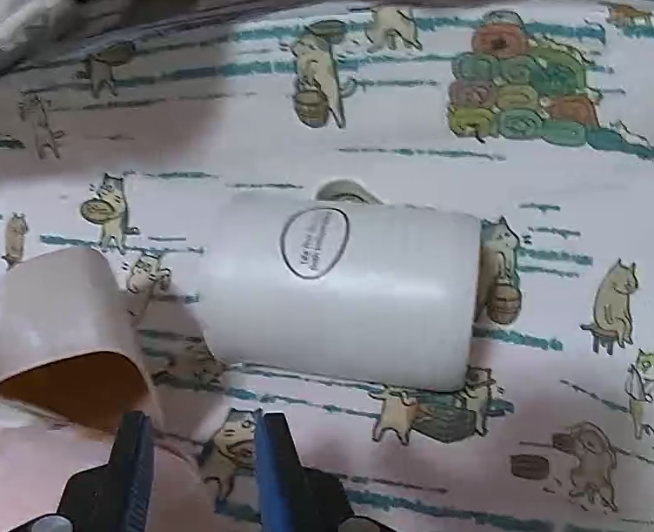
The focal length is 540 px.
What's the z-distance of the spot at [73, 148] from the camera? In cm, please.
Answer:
about 31.5 cm
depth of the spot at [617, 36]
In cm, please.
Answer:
about 20.1 cm
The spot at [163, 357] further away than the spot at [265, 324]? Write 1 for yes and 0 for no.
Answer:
1
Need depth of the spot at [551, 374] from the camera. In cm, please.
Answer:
about 23.6 cm
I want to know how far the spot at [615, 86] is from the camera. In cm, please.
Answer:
about 21.2 cm
